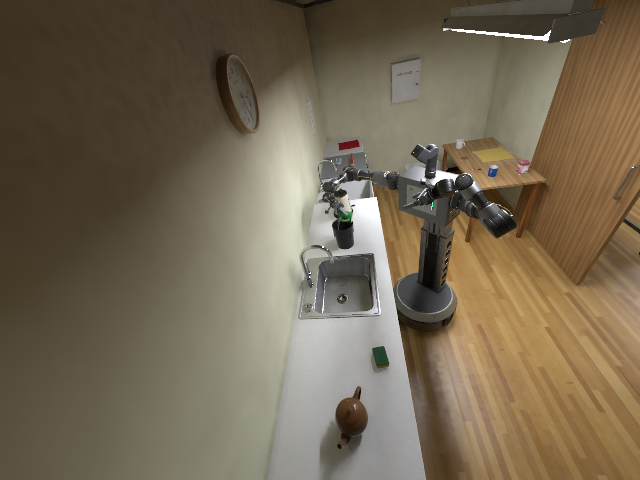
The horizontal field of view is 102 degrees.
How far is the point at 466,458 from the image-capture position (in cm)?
165.3

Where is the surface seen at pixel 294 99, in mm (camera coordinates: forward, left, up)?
(2225, 219, 1205)

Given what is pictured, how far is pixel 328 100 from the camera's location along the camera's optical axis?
3.80 metres

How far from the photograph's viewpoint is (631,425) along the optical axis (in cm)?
162.4

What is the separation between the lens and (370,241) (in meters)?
2.03

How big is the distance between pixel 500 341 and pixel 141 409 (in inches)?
98.95

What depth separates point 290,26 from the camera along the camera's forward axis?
2.36 m

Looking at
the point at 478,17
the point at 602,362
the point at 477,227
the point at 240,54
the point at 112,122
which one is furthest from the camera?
the point at 477,227

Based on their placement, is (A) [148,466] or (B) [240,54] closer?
(A) [148,466]

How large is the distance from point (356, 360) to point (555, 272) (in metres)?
2.44

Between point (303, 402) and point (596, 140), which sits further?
point (596, 140)

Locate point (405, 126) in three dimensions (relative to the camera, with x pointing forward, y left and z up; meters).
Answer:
(3.949, -1.301, 1.728)

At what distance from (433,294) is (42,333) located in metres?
2.43

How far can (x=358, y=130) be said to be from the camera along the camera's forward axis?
4.04m

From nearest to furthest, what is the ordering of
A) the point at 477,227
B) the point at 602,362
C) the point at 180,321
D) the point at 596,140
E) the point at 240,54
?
1. the point at 180,321
2. the point at 240,54
3. the point at 602,362
4. the point at 596,140
5. the point at 477,227

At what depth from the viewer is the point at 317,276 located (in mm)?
1855

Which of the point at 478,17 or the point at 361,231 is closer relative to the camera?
the point at 478,17

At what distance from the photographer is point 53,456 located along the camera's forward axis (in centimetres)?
39.1

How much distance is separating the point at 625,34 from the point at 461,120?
6.995ft

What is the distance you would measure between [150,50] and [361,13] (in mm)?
3499

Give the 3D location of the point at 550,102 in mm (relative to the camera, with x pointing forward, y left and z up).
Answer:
(2540, -2256, 1346)

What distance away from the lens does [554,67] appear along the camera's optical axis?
244.6 cm

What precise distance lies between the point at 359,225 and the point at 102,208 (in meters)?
1.88
